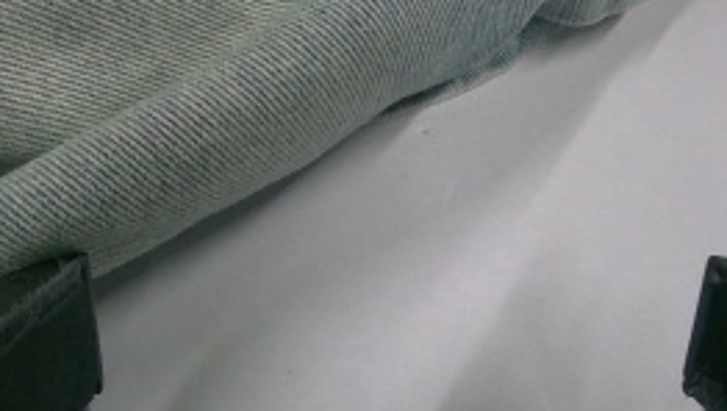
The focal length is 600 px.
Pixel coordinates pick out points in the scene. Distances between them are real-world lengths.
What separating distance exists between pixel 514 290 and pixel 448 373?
0.03 metres

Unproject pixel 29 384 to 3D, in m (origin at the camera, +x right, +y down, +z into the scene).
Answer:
(-0.039, 0.021, 0.067)

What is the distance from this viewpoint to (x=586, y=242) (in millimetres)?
153

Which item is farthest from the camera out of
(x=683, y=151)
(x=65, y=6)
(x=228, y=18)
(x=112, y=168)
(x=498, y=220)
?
(x=683, y=151)

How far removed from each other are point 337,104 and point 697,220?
0.10 m

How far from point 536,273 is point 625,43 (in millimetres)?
98

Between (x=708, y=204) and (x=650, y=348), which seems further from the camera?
(x=708, y=204)

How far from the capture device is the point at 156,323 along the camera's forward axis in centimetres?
12.2

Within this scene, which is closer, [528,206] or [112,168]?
[112,168]

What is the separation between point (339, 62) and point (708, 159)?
0.12 meters

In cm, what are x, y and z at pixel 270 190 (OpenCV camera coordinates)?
(-2.2, -0.4, 14.5)

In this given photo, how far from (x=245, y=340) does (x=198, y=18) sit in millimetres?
68

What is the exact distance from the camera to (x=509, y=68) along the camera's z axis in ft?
0.60

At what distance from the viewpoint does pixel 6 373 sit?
0.06m

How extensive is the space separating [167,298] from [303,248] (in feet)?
0.10

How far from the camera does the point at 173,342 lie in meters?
0.12

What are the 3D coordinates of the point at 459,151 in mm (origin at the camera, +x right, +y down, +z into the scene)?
(25, -14, 163)

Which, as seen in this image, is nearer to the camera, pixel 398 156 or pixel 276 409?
pixel 276 409

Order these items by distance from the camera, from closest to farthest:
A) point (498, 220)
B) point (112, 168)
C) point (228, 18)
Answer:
point (112, 168), point (228, 18), point (498, 220)

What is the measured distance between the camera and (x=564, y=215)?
0.514ft

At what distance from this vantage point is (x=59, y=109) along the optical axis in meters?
0.11

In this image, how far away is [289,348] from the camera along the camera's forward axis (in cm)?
12.4

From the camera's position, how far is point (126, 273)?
0.13 metres
